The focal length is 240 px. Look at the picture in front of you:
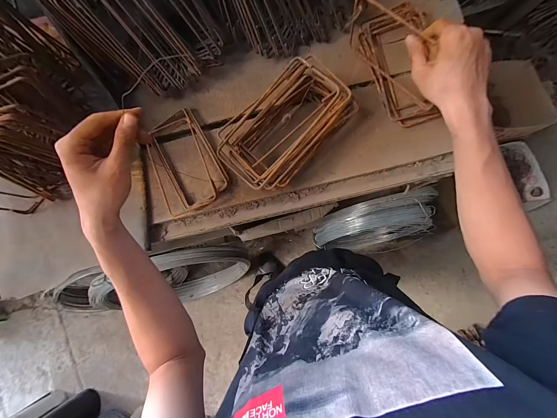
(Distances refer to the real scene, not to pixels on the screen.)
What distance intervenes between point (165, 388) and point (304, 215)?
0.425 m

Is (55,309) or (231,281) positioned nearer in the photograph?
(231,281)

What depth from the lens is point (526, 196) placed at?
1293 mm

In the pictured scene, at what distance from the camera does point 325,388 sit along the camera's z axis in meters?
0.210

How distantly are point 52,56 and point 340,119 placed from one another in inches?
22.74

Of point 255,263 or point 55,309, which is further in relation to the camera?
point 55,309

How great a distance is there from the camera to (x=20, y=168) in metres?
0.454

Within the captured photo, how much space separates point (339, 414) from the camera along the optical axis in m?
0.185

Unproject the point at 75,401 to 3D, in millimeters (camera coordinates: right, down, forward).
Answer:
(-1256, 1189, 1512)

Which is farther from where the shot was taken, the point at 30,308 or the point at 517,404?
the point at 30,308

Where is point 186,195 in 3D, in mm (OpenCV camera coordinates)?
(-180, -27, 477)

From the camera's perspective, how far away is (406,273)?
1.377 meters

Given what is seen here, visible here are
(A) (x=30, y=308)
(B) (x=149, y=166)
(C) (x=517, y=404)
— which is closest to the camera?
(C) (x=517, y=404)

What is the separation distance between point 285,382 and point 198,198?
1.147 feet

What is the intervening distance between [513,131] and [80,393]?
2.790 meters

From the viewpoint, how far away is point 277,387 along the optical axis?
0.227 meters

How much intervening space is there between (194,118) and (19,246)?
432 millimetres

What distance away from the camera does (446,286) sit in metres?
1.290

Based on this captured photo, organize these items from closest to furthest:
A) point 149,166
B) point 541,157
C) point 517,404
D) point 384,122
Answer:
point 517,404 → point 384,122 → point 149,166 → point 541,157

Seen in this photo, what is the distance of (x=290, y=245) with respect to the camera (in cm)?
149.4

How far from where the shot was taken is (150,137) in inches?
19.47

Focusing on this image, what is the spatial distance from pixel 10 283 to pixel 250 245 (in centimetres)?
103.4

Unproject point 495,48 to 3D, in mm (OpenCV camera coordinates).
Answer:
(1086, -803, 1222)
